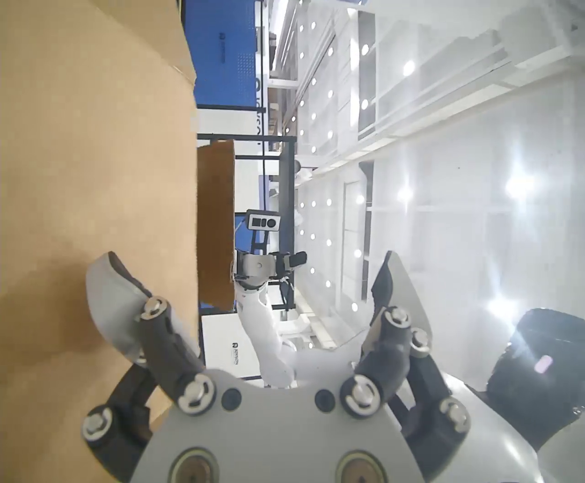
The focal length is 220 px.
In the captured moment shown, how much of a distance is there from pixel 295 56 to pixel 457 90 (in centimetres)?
376.3

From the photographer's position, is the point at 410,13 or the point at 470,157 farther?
the point at 470,157

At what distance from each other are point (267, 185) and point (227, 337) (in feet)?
7.888

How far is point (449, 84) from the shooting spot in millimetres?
3286

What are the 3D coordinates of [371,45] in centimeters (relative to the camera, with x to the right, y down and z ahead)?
(181.6, -392.2, 404.9)

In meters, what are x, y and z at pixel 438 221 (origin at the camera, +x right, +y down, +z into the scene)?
(2.924, -0.448, 3.908)

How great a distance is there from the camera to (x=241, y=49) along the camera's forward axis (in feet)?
9.130

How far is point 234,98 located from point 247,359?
12.639 ft

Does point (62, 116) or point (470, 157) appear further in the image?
point (470, 157)

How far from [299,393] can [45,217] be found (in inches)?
5.12

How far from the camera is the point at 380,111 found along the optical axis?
169.42 inches

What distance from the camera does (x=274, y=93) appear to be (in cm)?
546.3

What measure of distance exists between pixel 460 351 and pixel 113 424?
16.976 feet

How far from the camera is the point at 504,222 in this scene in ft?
10.196

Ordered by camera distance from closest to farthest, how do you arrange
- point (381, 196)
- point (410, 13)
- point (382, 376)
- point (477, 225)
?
point (382, 376), point (410, 13), point (477, 225), point (381, 196)

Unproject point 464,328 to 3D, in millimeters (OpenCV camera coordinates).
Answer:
(3216, 1432, 3622)

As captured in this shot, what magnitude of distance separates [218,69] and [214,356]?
13.551 feet

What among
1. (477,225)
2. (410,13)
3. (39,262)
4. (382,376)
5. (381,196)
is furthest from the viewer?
(381,196)

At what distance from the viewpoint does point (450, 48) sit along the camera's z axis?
3081 mm

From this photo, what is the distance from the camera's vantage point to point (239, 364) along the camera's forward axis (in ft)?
11.401

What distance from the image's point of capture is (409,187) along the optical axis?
4334 millimetres

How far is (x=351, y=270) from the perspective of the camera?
18.520ft

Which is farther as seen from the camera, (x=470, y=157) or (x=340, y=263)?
(x=340, y=263)
